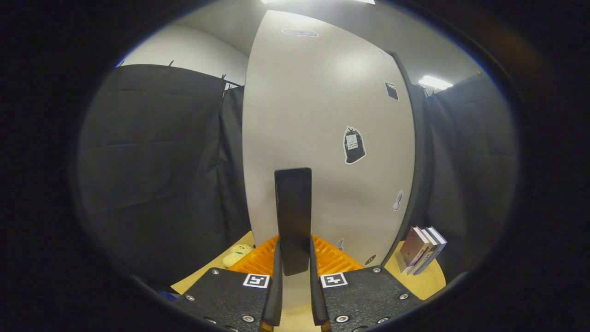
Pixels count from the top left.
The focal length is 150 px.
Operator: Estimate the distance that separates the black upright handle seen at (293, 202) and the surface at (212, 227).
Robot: 122.4 cm
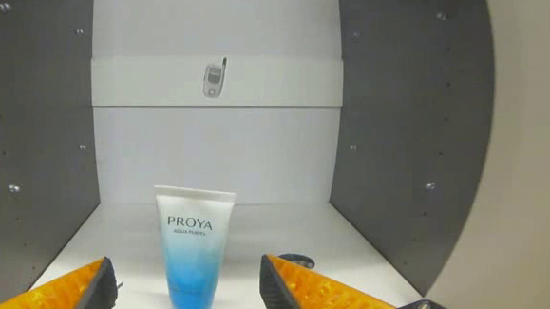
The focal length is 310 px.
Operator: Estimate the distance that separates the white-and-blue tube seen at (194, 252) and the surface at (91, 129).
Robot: 28.2 cm
